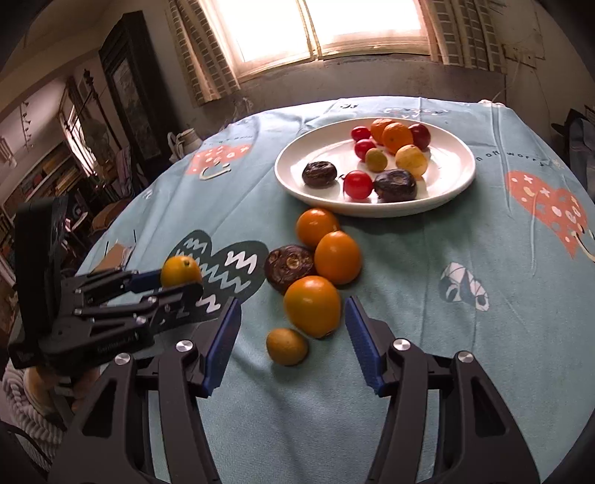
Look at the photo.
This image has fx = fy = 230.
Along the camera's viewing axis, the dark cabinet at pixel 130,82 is forty inches out.
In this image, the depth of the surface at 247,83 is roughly forty-one inches.
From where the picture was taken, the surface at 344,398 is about four inches away.
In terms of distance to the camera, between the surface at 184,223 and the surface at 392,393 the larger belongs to the surface at 184,223.
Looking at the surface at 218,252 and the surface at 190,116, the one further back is the surface at 190,116.
